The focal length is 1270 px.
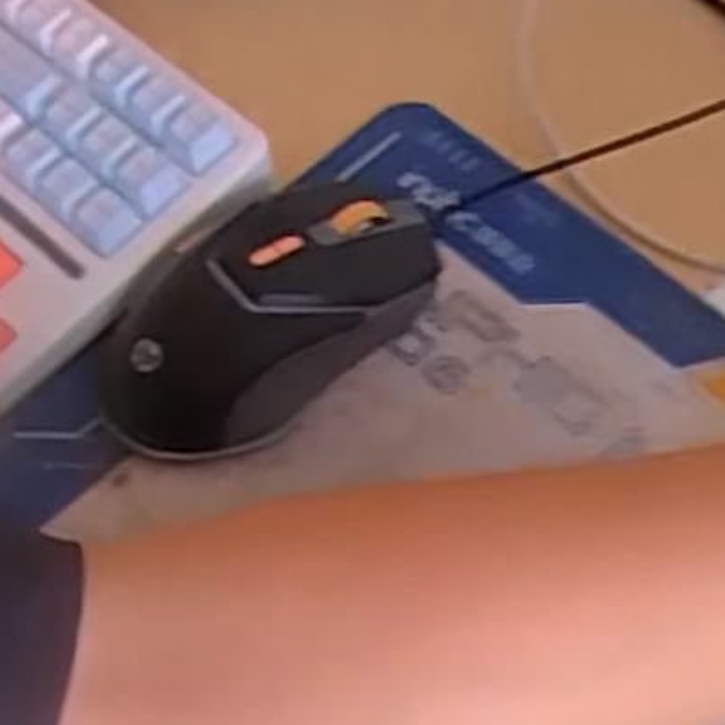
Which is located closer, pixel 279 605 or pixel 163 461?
pixel 279 605

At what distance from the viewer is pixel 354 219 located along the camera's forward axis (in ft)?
1.36

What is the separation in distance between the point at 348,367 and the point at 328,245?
0.04 meters

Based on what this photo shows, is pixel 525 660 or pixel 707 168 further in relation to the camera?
pixel 707 168

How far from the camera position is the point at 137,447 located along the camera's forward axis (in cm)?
39.8

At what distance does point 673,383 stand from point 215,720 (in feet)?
0.65

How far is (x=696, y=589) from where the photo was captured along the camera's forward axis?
0.27 meters

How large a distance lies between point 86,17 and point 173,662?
0.26m

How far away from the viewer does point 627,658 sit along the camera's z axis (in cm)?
27.1

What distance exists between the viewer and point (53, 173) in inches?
16.97

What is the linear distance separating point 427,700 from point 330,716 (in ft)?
0.07

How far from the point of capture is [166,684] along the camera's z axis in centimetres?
28.0

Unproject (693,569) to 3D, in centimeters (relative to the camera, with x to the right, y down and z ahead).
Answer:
(7.0, 4.4, 27.2)

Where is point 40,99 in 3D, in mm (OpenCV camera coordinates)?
(-111, -89, 448)

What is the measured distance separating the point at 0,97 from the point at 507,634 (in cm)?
28.1

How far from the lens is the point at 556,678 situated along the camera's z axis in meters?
0.27

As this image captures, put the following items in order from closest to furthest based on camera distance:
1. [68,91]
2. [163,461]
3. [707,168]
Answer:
[163,461] → [68,91] → [707,168]

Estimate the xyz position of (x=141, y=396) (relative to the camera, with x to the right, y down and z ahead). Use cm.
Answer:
(-7.0, 1.1, 39.8)

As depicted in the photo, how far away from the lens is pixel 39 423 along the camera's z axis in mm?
411

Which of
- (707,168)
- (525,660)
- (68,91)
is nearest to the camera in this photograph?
(525,660)

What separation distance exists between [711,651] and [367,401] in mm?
166

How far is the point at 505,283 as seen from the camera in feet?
1.43

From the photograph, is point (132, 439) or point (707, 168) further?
point (707, 168)
